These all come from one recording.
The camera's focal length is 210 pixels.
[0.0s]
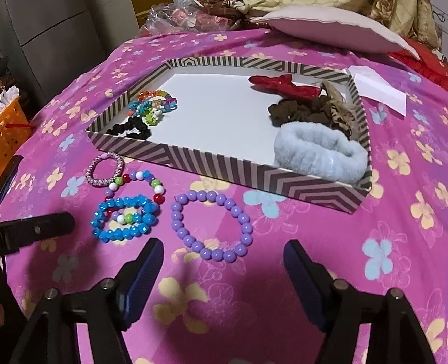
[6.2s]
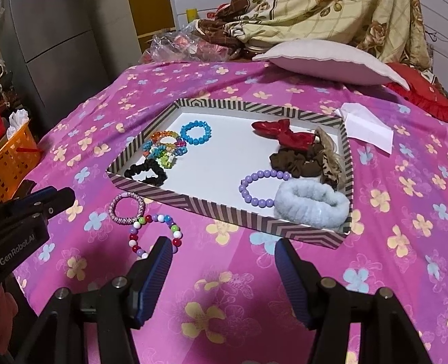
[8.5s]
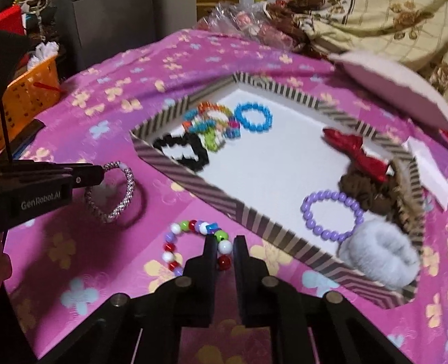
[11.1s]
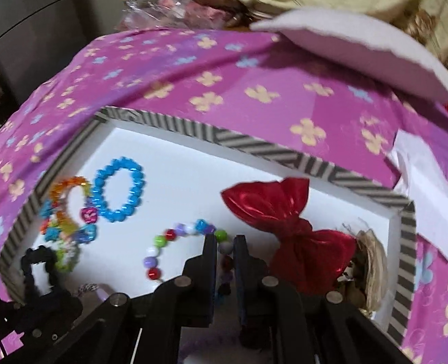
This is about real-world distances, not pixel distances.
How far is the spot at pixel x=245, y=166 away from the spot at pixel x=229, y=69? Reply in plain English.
Roughly 20.5cm in a straight line.
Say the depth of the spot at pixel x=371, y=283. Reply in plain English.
That's 9.7cm.
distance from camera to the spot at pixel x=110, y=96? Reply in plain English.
Roughly 25.0cm from the viewpoint.
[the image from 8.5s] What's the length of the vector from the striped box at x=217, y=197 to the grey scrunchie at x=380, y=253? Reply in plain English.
Close to 14.5cm.
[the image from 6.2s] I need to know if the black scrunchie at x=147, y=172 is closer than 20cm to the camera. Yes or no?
no
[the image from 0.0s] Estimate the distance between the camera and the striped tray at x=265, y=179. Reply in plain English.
16.9cm or so.
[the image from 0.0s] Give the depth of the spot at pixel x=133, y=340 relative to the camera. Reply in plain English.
Maybe 11.7cm.
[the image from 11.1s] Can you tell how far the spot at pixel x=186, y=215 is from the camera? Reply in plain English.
16.5cm.
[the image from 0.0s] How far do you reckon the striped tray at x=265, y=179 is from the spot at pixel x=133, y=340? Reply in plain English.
Just about 17.2cm.
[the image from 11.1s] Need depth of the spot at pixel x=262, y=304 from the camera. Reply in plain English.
6.8cm.
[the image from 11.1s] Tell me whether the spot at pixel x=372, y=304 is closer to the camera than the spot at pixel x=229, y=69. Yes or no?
yes
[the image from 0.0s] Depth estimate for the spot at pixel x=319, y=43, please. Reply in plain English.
The camera is 44.3cm from the spot at pixel x=319, y=43.
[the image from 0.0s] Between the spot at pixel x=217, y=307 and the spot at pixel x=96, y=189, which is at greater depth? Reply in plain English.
the spot at pixel x=96, y=189
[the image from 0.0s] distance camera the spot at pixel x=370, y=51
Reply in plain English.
The camera is 36.5cm from the spot at pixel x=370, y=51.
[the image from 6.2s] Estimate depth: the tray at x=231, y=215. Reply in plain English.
Close to 22.5cm.
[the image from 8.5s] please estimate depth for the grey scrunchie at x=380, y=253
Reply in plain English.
12.0cm, roughly.
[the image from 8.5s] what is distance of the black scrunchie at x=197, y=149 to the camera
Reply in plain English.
Maybe 23.5cm.
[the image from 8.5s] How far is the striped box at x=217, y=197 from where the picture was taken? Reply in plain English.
Approximately 17.8cm.
